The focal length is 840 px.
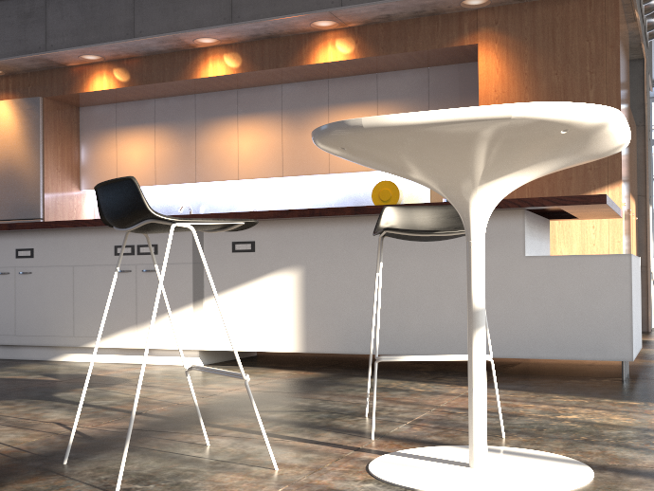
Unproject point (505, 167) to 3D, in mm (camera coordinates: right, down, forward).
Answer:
(467, -204, 2208)

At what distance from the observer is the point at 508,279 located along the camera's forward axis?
456cm

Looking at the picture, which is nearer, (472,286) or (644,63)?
(472,286)

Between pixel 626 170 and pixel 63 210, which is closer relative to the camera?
pixel 626 170

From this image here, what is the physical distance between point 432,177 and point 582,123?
45cm

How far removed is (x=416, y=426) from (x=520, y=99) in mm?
4197

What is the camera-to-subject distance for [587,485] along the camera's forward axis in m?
2.16

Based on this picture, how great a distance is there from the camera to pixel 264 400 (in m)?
3.78

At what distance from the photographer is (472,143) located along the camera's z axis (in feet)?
6.85

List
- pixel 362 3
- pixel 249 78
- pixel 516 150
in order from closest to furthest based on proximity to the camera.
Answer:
pixel 516 150
pixel 362 3
pixel 249 78

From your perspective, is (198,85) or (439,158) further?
(198,85)

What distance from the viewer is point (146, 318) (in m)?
5.47

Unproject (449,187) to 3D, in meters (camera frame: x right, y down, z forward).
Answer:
(0.34, -0.16, 2.32)

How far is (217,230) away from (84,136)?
22.8ft

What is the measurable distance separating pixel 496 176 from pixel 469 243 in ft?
0.73

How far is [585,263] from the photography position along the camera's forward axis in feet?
14.4

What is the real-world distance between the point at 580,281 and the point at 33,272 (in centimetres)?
367

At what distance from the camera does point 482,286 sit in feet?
7.76

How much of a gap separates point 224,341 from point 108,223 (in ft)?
9.06

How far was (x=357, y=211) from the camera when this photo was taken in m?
4.78

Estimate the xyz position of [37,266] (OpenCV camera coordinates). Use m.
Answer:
(-2.02, 0.15, 5.84)

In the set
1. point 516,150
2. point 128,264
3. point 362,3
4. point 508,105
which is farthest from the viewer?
point 362,3

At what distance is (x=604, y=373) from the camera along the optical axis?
15.4 feet
